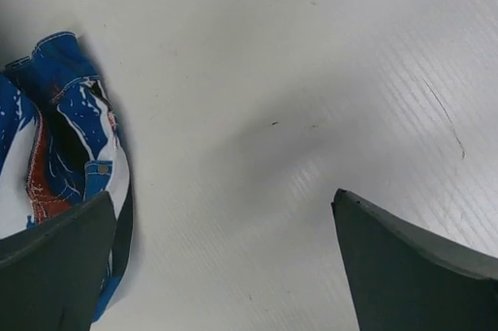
Do I correct left or right to get aligned with the blue-white cloth at 5,159?
left
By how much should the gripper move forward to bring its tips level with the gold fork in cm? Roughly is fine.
gold fork not found
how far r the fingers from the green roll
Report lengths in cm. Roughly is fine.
not in frame
